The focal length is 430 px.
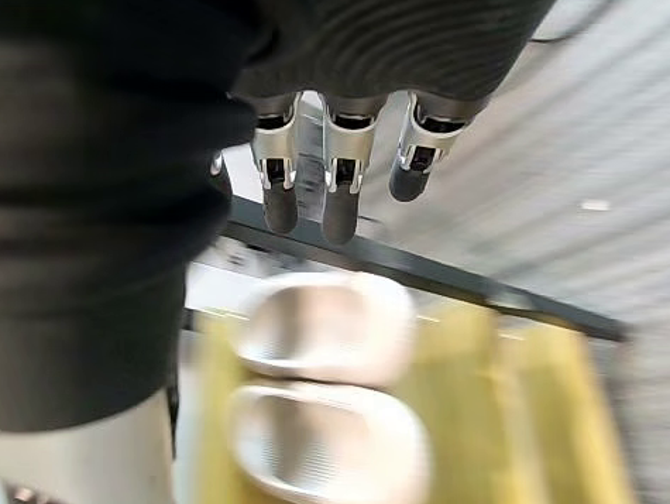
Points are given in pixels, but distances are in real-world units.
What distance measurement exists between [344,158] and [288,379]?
31.9 centimetres

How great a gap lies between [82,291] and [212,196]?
2.2cm

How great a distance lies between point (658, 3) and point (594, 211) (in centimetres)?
34.0

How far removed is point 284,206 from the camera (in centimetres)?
15.7

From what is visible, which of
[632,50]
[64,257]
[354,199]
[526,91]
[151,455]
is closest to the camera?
[64,257]

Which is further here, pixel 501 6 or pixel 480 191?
pixel 480 191

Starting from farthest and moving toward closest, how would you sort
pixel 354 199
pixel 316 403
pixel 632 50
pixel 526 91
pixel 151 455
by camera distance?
pixel 526 91
pixel 632 50
pixel 316 403
pixel 354 199
pixel 151 455

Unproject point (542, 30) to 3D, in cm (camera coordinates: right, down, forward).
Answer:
(40.5, -43.6, 86.2)

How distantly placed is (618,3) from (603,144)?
252 mm

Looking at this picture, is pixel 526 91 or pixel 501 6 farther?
pixel 526 91

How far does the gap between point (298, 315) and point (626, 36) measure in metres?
0.727

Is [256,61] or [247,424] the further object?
[247,424]

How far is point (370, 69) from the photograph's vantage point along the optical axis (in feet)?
0.248

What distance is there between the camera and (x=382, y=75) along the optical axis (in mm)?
78

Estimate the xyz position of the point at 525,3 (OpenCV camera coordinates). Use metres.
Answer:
(0.028, -0.037, 0.065)

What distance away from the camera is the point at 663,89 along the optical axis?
26.34 inches

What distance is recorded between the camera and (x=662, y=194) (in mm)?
645

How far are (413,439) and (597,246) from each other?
54.6cm

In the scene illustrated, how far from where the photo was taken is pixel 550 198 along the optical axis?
2.557 ft

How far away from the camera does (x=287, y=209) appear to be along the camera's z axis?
0.159 metres

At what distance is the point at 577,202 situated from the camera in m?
0.740

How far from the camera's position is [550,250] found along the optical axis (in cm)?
76.2

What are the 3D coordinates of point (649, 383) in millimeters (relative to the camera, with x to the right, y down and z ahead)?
(423, 177, 609)
